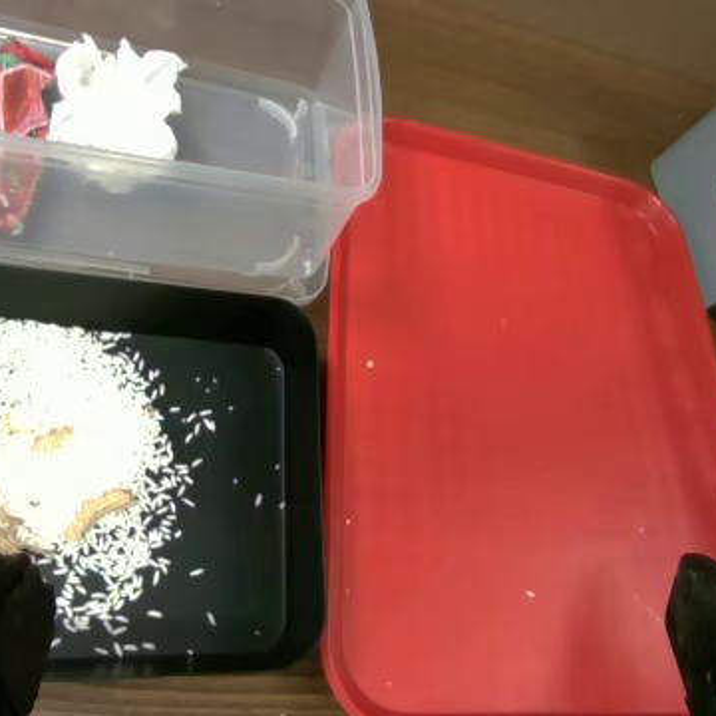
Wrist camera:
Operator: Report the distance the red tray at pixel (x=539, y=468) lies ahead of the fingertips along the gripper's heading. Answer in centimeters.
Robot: 26.0
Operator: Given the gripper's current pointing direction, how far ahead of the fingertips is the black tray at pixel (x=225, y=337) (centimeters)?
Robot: 26.8
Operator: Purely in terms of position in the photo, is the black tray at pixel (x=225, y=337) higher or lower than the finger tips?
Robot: higher
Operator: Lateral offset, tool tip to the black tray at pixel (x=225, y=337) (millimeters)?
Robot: 77 to the left
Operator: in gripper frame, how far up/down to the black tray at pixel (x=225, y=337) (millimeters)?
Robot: 79 down
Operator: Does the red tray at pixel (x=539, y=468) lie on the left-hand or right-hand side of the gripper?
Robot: right
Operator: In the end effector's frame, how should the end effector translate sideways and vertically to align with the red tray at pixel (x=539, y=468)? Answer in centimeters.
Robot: 11.1 to the right / 16.5 down
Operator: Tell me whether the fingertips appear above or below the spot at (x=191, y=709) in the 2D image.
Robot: above
